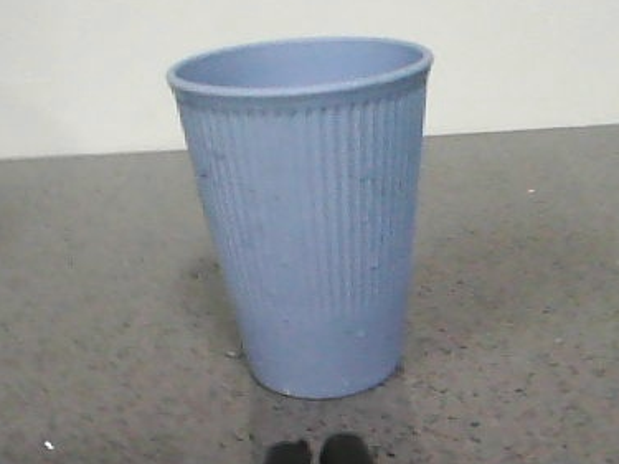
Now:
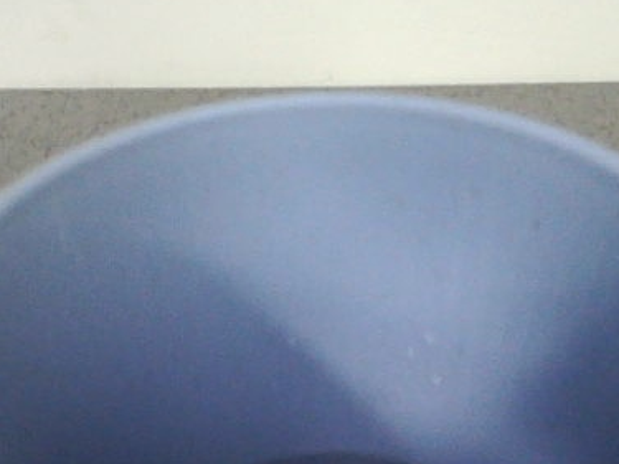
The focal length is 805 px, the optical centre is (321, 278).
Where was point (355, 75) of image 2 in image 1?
hidden
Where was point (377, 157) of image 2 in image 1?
[323, 62]
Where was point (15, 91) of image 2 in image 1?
[121, 153]
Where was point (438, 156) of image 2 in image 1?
[346, 57]
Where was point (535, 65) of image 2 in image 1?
[470, 119]
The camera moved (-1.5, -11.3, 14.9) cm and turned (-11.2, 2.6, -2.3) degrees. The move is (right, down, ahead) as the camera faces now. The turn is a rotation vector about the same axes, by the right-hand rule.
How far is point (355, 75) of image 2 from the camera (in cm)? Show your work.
In image 1: hidden, so can't triangulate
Estimated depth: about 38.4 cm
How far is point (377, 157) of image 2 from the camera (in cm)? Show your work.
In image 1: (323, 62)
Lens distortion: small
Corrected for the turn = (323, 62) rotated by (11.2, -2.6, 2.3) degrees = (298, -119)
Disparity in y = -119 - 157 = -276 px
Pixels from centre = -119 - 278 = -397 px
Depth = (focal length * move down - pixels from centre * move ahead) / disparity = (805 * (-11.3) - (-397) * 14.9) / (-276) = (-9096.5 - (-5915.3)) / (-276) = -3181.2 / (-276) = 11.5 cm
